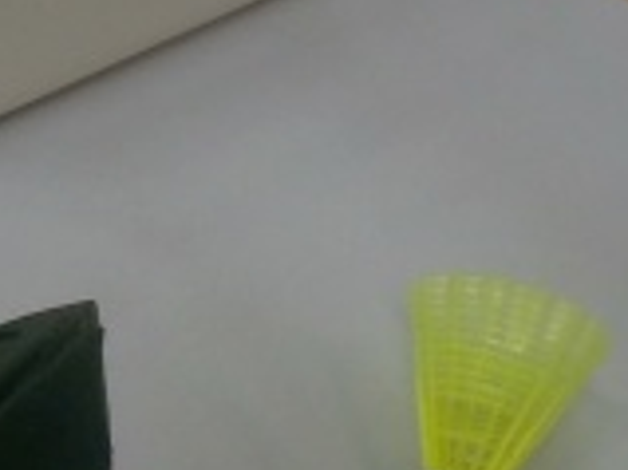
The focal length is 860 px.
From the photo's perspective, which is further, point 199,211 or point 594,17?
point 594,17

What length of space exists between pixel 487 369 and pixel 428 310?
26 mm

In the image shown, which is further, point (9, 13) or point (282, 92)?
point (282, 92)

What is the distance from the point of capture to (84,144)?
0.36 m

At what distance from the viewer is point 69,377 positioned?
0.271 ft

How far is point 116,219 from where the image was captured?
331 mm

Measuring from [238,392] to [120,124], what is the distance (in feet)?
0.45

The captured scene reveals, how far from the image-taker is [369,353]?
29.5 centimetres

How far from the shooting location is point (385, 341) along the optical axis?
0.30m

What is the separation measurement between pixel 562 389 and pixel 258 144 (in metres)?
0.17

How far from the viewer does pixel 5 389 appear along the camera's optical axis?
0.246ft

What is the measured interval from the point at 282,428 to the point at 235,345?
3.6 centimetres

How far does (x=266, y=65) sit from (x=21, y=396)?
330 mm

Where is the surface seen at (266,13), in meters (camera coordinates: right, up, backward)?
(-0.021, 0.104, -0.419)

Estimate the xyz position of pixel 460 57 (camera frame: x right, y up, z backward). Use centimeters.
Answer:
(6.9, 8.3, -40.4)

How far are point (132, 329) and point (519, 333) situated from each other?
0.13 meters

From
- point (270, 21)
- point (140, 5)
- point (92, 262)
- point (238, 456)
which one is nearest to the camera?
point (238, 456)

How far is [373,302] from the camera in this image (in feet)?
1.02

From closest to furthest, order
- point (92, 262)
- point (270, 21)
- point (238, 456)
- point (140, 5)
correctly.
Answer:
point (238, 456) < point (92, 262) < point (140, 5) < point (270, 21)

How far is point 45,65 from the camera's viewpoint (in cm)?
35.5

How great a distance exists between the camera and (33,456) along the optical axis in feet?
0.25

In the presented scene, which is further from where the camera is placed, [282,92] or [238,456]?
[282,92]

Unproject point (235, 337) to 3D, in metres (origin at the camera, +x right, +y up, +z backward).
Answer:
(-0.027, -0.036, -0.298)
